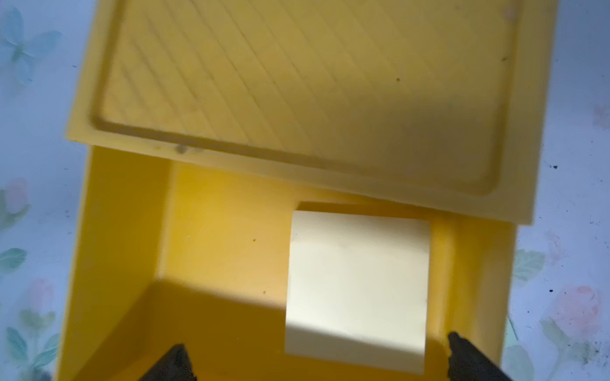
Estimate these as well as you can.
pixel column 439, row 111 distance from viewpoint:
10.4 centimeters
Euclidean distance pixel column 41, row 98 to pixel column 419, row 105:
51.0 centimeters
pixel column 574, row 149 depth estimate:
29.2 centimeters
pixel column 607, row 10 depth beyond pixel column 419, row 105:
19.1 centimeters
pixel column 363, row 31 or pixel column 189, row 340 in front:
Pixel column 363, row 31
